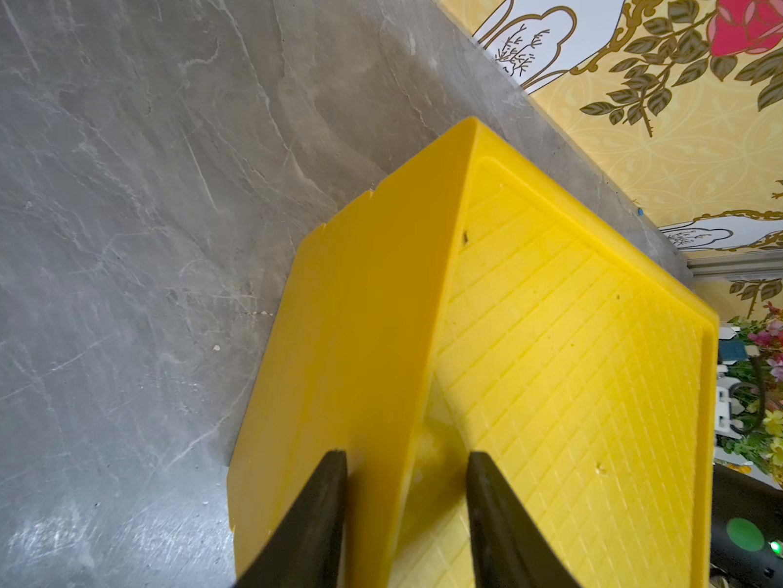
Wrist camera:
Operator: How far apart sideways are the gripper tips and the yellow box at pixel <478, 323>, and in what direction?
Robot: About 0.024 m to the right.
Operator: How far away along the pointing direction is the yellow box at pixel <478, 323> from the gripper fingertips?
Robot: 0.022 m or so.
